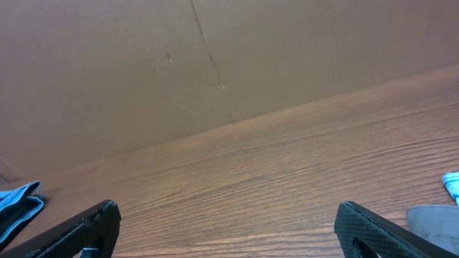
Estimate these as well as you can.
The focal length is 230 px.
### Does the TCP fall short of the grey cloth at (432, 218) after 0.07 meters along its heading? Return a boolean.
True

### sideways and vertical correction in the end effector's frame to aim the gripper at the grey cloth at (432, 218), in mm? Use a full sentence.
Move the gripper 201 millimeters to the right and 104 millimeters down.

